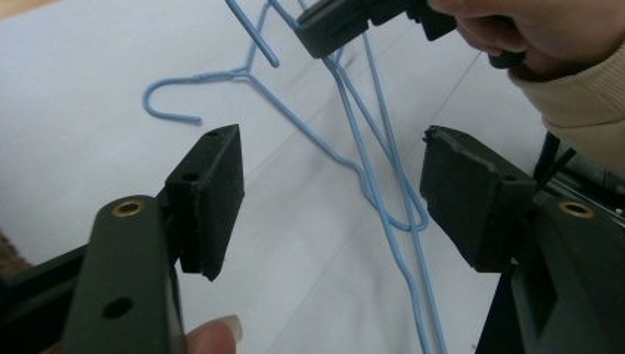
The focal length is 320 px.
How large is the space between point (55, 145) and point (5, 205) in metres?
0.054

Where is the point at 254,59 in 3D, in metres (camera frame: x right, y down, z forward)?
(-0.061, -0.124, 0.336)

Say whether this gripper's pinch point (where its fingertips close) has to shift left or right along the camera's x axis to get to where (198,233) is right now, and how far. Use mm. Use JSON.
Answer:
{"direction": "left", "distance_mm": 33}

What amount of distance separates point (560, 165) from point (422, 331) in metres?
1.030

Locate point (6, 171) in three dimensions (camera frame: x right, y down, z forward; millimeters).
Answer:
(-217, -4, 226)

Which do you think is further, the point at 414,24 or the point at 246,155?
the point at 414,24

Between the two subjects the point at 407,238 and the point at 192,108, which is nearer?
the point at 407,238

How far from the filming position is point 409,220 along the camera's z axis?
255mm

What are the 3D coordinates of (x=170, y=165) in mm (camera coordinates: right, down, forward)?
(-112, -9, 250)

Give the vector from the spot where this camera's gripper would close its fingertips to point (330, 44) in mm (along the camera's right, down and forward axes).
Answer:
(7, -76, 88)

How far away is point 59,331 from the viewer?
0.215 feet

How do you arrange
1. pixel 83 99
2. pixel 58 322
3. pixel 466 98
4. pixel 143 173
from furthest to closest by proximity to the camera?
pixel 466 98
pixel 83 99
pixel 143 173
pixel 58 322

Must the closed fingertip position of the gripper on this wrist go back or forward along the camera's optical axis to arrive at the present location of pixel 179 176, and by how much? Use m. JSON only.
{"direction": "back", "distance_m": 0.029}

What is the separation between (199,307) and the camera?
0.648 ft

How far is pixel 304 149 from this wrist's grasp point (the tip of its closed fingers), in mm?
174

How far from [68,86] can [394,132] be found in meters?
0.296

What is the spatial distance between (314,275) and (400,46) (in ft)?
1.000

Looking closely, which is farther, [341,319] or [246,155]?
[246,155]

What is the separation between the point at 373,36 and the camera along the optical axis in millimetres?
396

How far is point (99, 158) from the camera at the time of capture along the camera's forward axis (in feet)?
0.799

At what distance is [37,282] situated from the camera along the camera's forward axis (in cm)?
6.5

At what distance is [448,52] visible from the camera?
399 millimetres

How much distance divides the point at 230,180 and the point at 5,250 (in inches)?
7.62

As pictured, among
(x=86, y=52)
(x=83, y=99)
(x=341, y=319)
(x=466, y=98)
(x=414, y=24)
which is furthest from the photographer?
(x=414, y=24)

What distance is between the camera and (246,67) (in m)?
0.325

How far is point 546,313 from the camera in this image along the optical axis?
0.216 feet

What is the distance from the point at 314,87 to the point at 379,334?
9.09 inches
